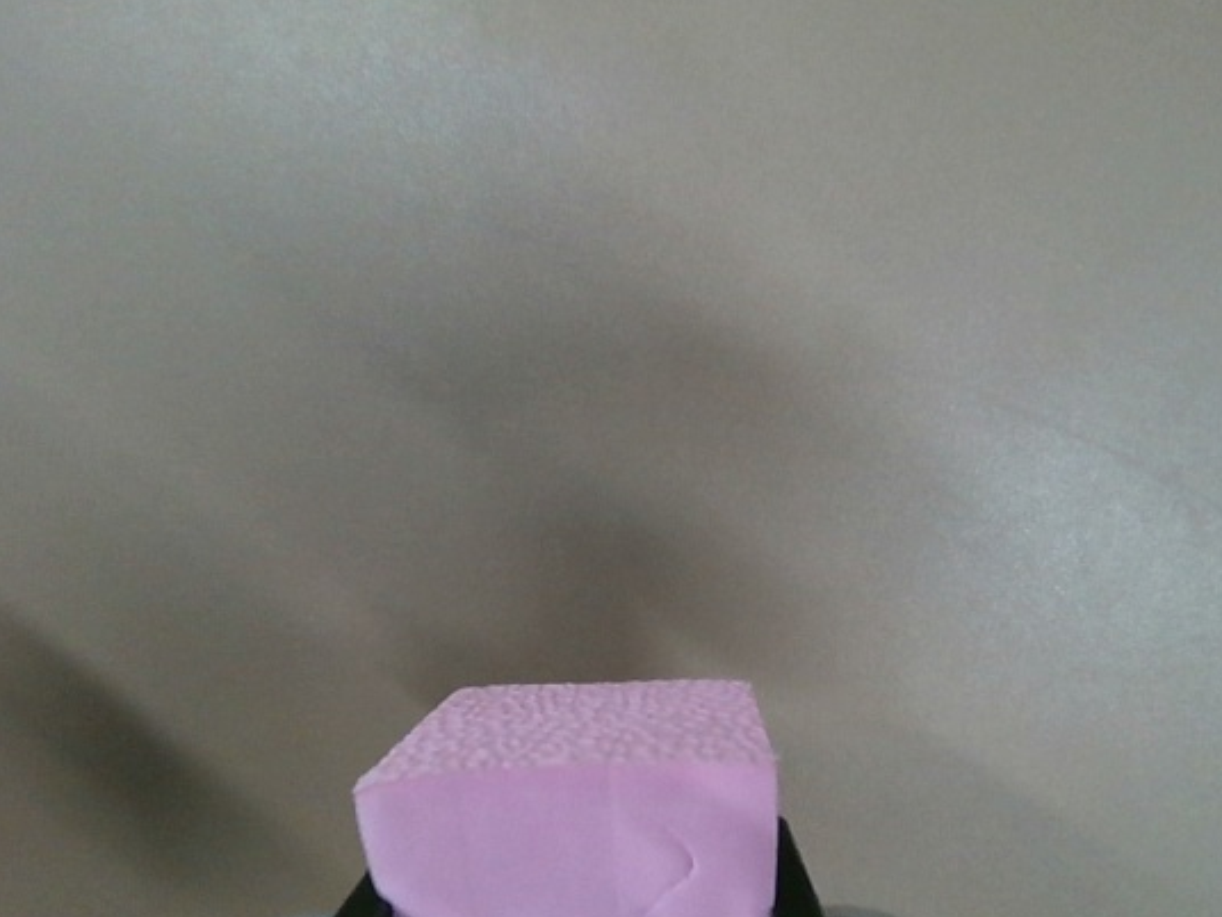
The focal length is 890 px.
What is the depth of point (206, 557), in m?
0.289
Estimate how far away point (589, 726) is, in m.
0.137
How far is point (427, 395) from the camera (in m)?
0.268
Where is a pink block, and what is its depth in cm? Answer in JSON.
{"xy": [568, 838], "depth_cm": 12.2}
